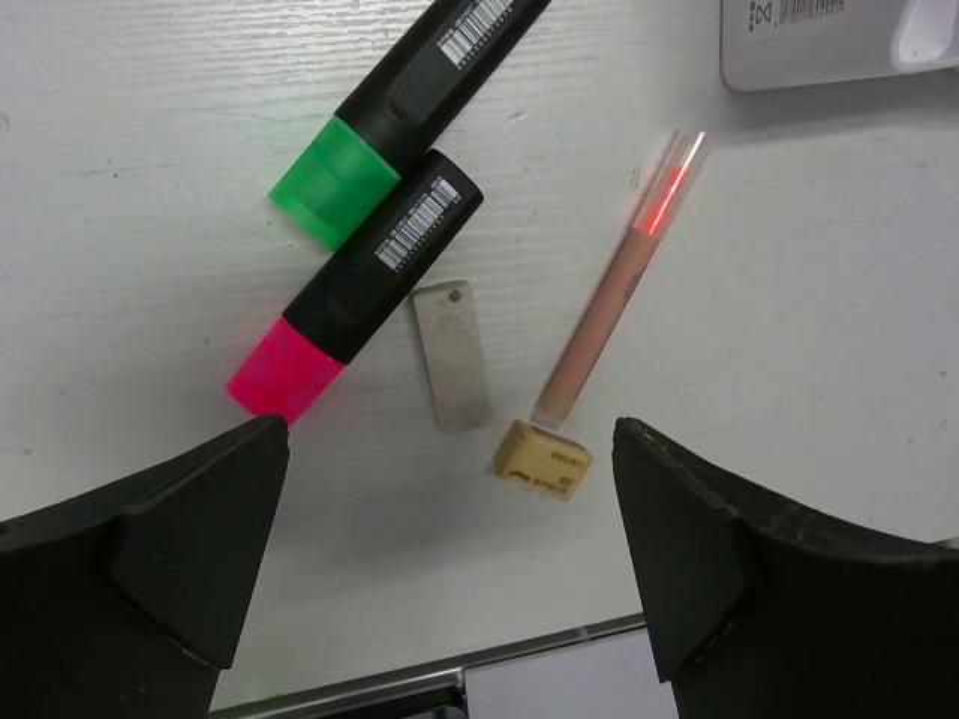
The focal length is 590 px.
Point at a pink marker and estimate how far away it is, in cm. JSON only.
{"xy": [331, 321], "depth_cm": 18.8}
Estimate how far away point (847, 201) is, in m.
0.23
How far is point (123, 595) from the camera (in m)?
0.08
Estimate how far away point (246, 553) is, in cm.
12.5
